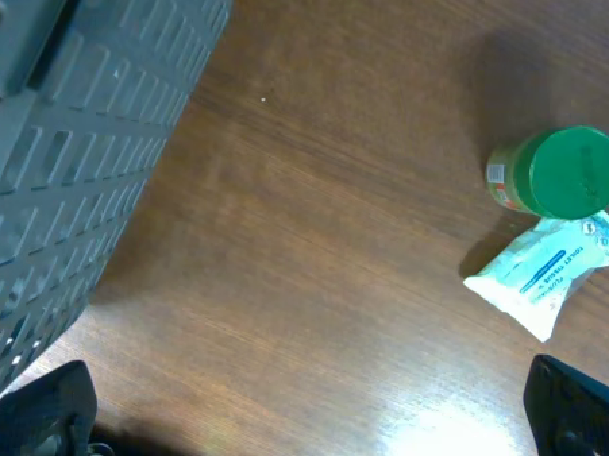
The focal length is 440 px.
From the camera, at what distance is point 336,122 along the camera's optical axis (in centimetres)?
38.4

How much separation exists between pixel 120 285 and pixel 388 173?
0.871 ft

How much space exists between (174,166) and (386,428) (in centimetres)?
31.5

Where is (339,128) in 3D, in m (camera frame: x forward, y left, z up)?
(0.385, -0.031, 0.087)

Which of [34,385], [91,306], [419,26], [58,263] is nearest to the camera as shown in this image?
[34,385]

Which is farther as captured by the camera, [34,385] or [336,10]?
[336,10]

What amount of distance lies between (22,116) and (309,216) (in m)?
0.269

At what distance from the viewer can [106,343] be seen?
16.43 inches

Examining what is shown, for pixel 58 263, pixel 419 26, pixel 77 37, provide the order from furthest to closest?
pixel 419 26 > pixel 58 263 > pixel 77 37

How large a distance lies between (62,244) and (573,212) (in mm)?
333

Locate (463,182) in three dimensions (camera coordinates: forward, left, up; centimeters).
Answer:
(38.6, -14.2, 4.0)

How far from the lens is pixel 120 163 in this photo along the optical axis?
28.1cm

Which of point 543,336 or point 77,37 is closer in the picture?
point 77,37

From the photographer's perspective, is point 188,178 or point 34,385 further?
point 188,178

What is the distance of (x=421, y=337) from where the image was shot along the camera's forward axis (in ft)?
1.323

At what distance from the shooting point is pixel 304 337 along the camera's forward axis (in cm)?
40.8

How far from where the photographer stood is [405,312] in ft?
1.315

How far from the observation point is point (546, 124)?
0.377 m

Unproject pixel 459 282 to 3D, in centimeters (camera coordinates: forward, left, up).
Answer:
(39.6, -14.2, -5.0)

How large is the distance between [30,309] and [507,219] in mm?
369

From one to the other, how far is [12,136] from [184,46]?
161 millimetres

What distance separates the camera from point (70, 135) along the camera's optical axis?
0.627 feet

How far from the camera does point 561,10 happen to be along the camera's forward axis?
0.365 m
